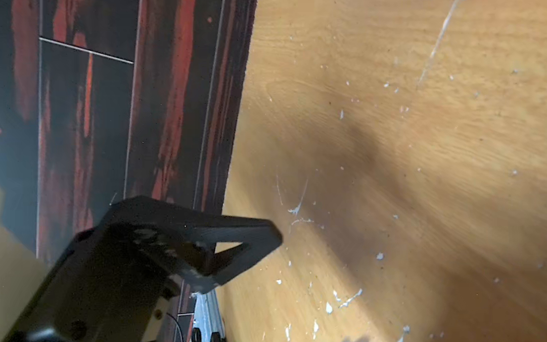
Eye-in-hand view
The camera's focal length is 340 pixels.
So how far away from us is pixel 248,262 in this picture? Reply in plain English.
Pixel 248,262 sits about 0.195 m away.
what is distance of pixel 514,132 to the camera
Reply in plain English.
Estimated at 0.112 m.
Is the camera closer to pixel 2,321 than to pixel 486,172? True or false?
false
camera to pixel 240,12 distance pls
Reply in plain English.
0.642 m.
